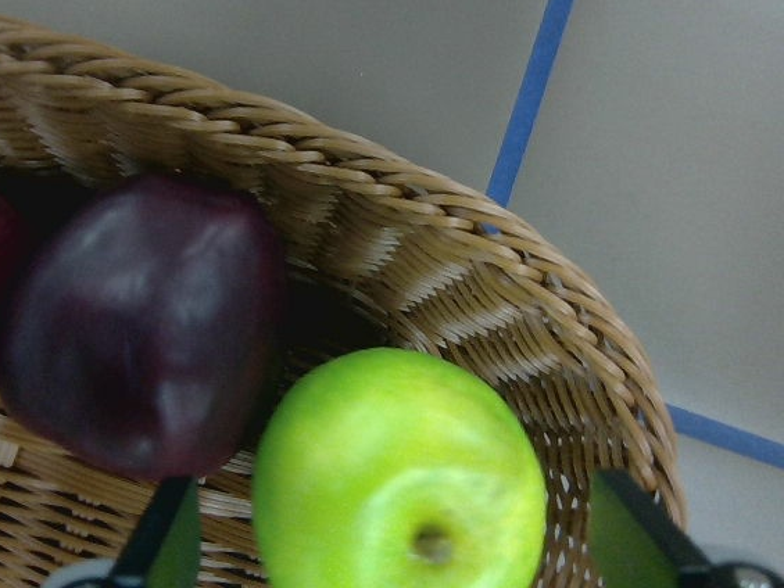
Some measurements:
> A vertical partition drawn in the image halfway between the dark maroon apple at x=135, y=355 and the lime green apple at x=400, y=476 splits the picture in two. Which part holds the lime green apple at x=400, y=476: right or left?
right
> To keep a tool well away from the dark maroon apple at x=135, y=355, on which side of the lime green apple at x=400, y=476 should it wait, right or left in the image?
right
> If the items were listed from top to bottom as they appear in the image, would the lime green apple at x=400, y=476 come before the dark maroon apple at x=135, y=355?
no
